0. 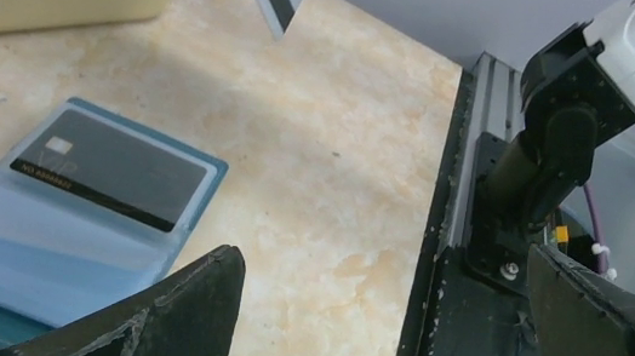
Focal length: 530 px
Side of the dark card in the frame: left.
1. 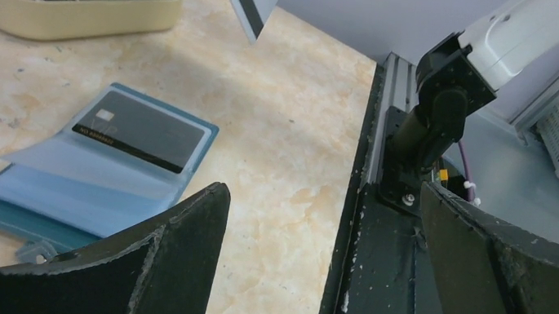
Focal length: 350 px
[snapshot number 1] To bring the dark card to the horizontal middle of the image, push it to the right.
